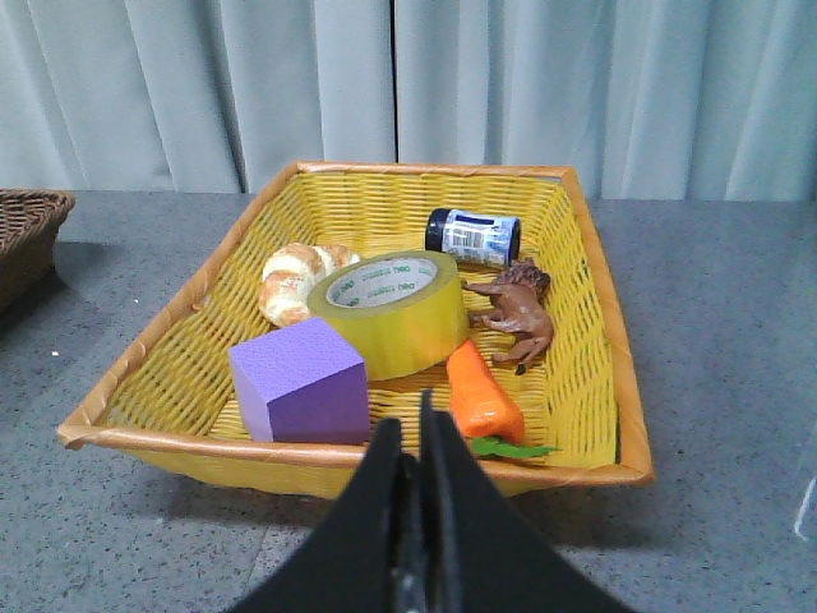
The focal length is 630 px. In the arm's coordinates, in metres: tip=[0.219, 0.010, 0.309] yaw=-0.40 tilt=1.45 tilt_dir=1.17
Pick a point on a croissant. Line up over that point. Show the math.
Croissant: at (295, 280)
Going straight down, the gripper lands: below the image
Offset right in the image ≈ -0.094 m
Offset up in the image ≈ 0.341 m
Image right, in the arm's axes = (cos(yaw), sin(yaw)) = (cos(-0.40), sin(-0.40)) = (0.921, -0.389)
Image up, in the arm's axes = (-sin(yaw), cos(yaw)) = (0.389, 0.921)
Move = offset right * image right + offset up * image up = -0.094 * (0.921, -0.389) + 0.341 * (0.389, 0.921) = (0.046, 0.351) m
Target = tip + move = (0.219, 0.010) + (0.046, 0.351) = (0.265, 0.361) m
Distance to move = sqrt(0.046^2 + 0.351^2) = 0.354 m
Lined up already (within 0.02 m)? 0.354 >= 0.02, so no
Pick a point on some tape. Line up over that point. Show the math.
Tape: at (389, 312)
Going straight down, the gripper lands: below the image
Offset right in the image ≈ -0.019 m
Offset up in the image ≈ 0.259 m
Image right, in the arm's axes = (cos(yaw), sin(yaw)) = (cos(-0.40), sin(-0.40)) = (0.921, -0.389)
Image up, in the arm's axes = (-sin(yaw), cos(yaw)) = (0.389, 0.921)
Move = offset right * image right + offset up * image up = -0.019 * (0.921, -0.389) + 0.259 * (0.389, 0.921) = (0.083, 0.246) m
Target = tip + move = (0.219, 0.010) + (0.083, 0.246) = (0.302, 0.256) m
Distance to move = sqrt(0.083^2 + 0.246^2) = 0.260 m
Lined up already (within 0.02 m)? 0.260 >= 0.02, so no
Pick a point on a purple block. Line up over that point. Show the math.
Purple block: at (300, 379)
Going straight down, the gripper lands: below the image
Offset right in the image ≈ -0.065 m
Offset up in the image ≈ 0.191 m
Image right, in the arm's axes = (cos(yaw), sin(yaw)) = (cos(-0.40), sin(-0.40)) = (0.921, -0.389)
Image up, in the arm's axes = (-sin(yaw), cos(yaw)) = (0.389, 0.921)
Move = offset right * image right + offset up * image up = -0.065 * (0.921, -0.389) + 0.191 * (0.389, 0.921) = (0.014, 0.201) m
Target = tip + move = (0.219, 0.010) + (0.014, 0.201) = (0.233, 0.211) m
Distance to move = sqrt(0.014^2 + 0.201^2) = 0.201 m
Lined up already (within 0.02 m)? 0.201 >= 0.02, so no
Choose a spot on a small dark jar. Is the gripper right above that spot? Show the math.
Small dark jar: at (474, 238)
Going straight down, the gripper lands: below the image
Offset right in the image ≈ 0.048 m
Offset up in the image ≈ 0.412 m
Image right, in the arm's axes = (cos(yaw), sin(yaw)) = (cos(-0.40), sin(-0.40)) = (0.921, -0.389)
Image up, in the arm's axes = (-sin(yaw), cos(yaw)) = (0.389, 0.921)
Move = offset right * image right + offset up * image up = 0.048 * (0.921, -0.389) + 0.412 * (0.389, 0.921) = (0.204, 0.361) m
Target = tip + move = (0.219, 0.010) + (0.204, 0.361) = (0.423, 0.371) m
Distance to move = sqrt(0.204^2 + 0.361^2) = 0.415 m
Lined up (within 0.02 m)? 0.415 >= 0.02, so no
